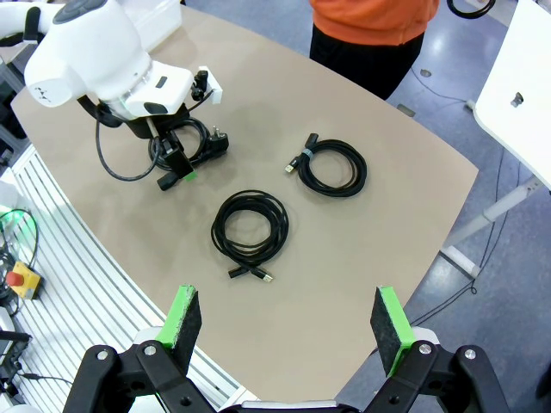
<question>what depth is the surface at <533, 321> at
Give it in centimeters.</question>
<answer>approx. 121.7 cm</answer>
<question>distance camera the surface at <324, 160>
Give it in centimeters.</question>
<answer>approx. 56.9 cm</answer>
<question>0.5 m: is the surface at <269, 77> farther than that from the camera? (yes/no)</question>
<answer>yes</answer>
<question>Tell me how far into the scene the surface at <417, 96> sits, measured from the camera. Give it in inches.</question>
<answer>approx. 68.2 in</answer>
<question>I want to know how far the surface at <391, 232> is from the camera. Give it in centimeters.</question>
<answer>approx. 51.8 cm</answer>
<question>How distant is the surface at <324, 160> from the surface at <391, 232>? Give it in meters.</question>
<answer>approx. 0.181 m</answer>
